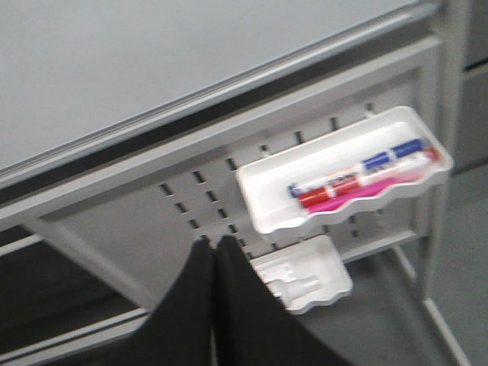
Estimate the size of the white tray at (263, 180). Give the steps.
Actual size ≈ 19.9 cm
Edge pixels: (249, 212), (436, 139)
Size in pixels = √((436 - 249)² + (212 - 139)²) = 201 px
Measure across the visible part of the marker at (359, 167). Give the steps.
Actual size ≈ 14.2 cm
Edge pixels: (290, 193), (423, 144)
Size in pixels = √((423 - 290)² + (193 - 144)²) = 142 px
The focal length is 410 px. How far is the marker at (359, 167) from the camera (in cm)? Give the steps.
Distance from the camera = focal length · actual size / size in pixels = 410 · 14.2 / 142 = 41.0 cm
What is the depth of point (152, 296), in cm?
64.2
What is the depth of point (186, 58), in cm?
33.8
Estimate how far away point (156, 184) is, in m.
0.448
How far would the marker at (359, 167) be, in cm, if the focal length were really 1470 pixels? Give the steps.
Distance from the camera = focal length · actual size / size in pixels = 1470 · 14.2 / 142 = 147.0 cm
